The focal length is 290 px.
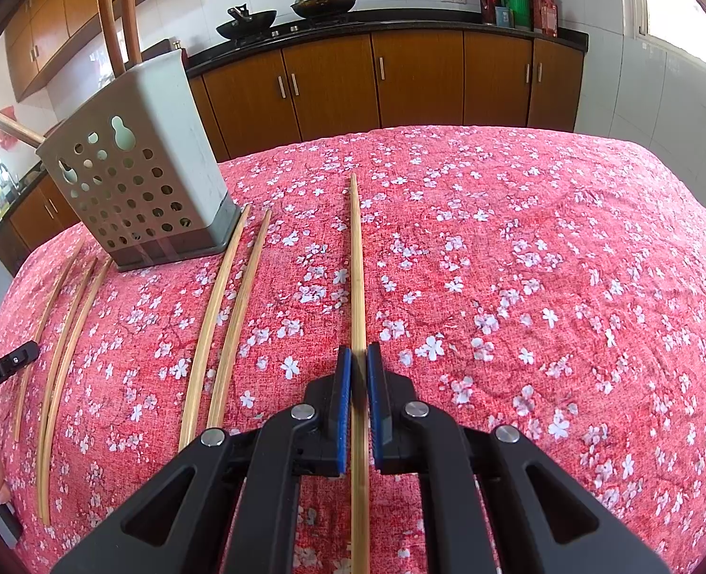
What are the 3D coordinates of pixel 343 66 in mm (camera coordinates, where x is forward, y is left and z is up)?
(980, 46, 927)

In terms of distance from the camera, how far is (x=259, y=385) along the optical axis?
0.13 m

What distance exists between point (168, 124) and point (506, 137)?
32.0cm

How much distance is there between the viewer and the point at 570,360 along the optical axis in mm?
106

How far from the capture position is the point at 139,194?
0.490 ft

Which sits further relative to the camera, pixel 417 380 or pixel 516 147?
pixel 516 147

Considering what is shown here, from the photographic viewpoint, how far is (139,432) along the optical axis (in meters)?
0.11

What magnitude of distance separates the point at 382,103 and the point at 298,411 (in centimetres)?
136.2

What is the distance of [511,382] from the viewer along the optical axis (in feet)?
0.35

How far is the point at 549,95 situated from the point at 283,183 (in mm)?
1603

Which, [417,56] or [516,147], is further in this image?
[417,56]

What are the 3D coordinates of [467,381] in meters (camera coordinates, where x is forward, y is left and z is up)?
(0.114, -0.049, -0.041)

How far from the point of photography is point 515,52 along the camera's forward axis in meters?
0.87

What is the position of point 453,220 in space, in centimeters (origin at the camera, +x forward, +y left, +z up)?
(18.2, -6.7, 4.4)

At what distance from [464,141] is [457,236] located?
0.16 meters

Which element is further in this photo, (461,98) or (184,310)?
(461,98)

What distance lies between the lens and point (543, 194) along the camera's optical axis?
192 millimetres

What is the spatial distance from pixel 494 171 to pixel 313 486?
25.6cm

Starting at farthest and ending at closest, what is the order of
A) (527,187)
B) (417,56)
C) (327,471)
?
(417,56), (527,187), (327,471)

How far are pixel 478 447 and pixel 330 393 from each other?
0.05 metres

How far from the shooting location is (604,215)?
0.17 metres

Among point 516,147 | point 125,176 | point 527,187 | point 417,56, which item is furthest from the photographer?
point 417,56

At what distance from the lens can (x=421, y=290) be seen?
0.487 feet
